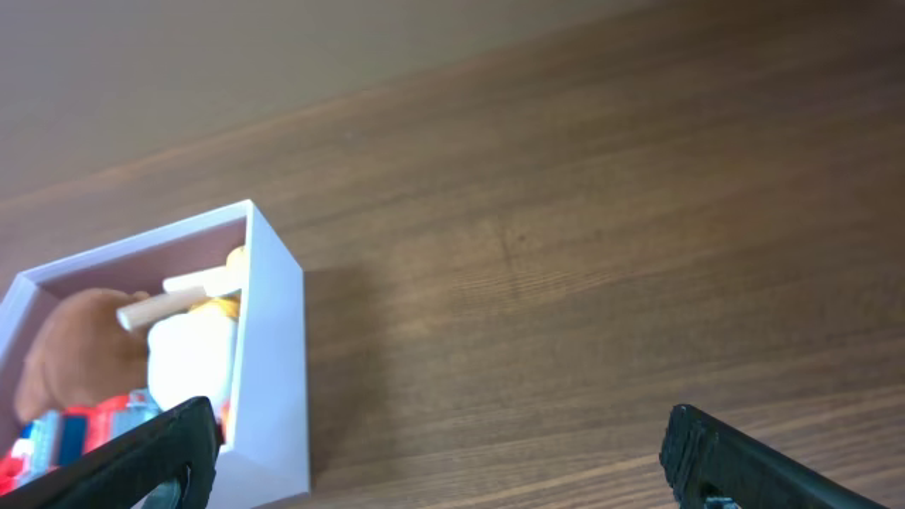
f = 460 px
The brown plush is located 320 mm from the end effector's fingertips.
